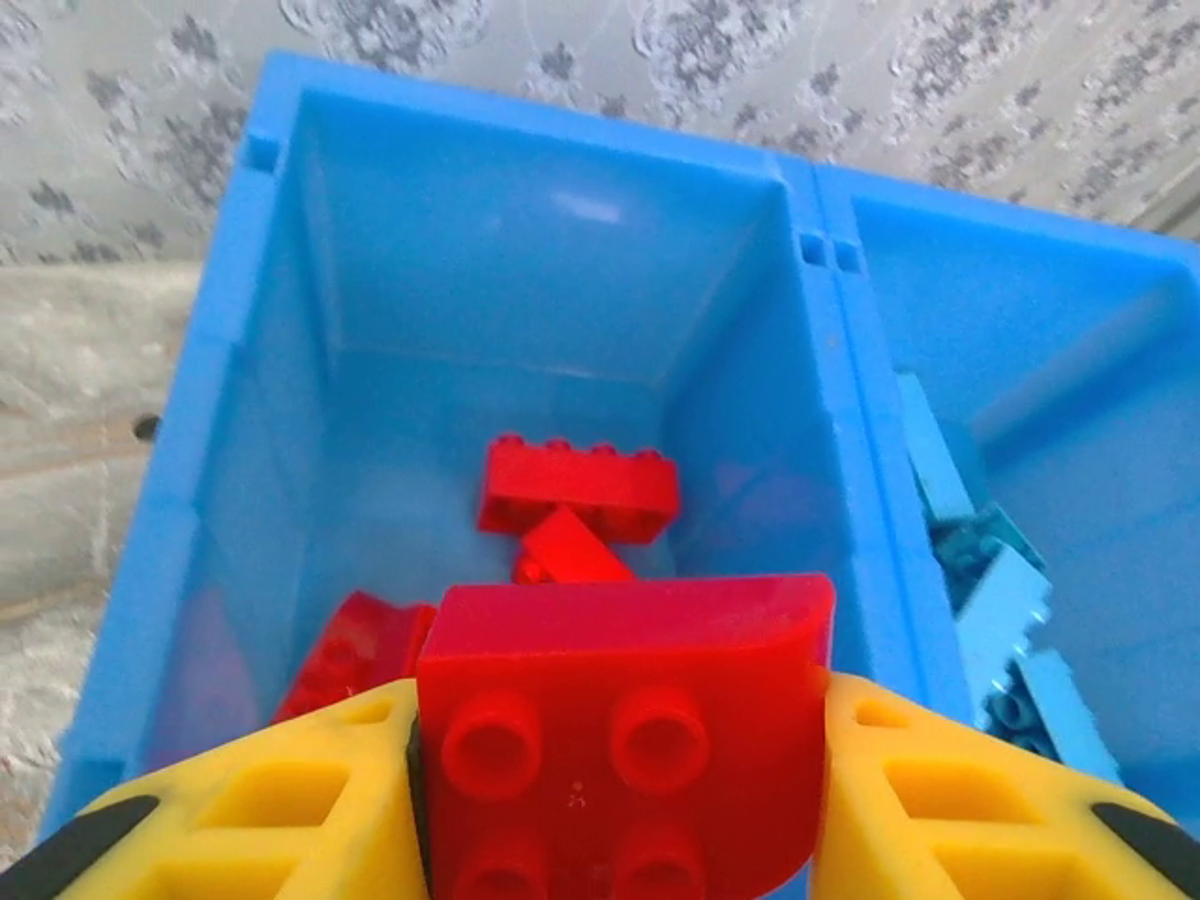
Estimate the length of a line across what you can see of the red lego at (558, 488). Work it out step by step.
Real size ≈ 6.4 cm
Opposite edges: (483, 482), (680, 498)
Size in the image = √((680 − 483)² + (498 − 482)²) = 198 px
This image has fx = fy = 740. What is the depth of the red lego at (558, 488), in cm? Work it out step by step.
Depth = focal length × real size / size in the image = 740 × 6.4 / 198 = 23.9 cm
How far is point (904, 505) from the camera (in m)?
0.171
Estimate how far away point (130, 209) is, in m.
0.267
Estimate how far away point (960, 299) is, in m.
0.260
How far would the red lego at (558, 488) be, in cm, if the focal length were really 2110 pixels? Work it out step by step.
Depth = focal length × real size / size in the image = 2110 × 6.4 / 198 = 68.2 cm
